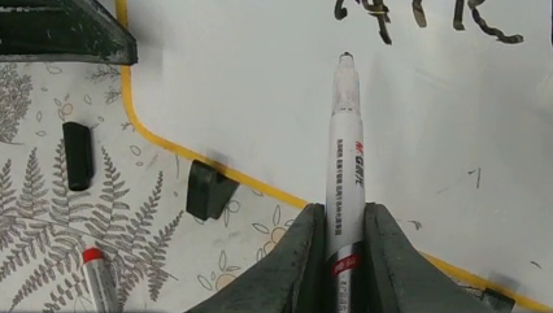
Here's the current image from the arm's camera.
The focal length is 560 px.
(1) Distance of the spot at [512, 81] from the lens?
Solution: 19.2 centimetres.
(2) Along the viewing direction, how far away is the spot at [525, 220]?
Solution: 21.3 centimetres.
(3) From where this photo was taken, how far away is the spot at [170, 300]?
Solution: 30.5 centimetres.
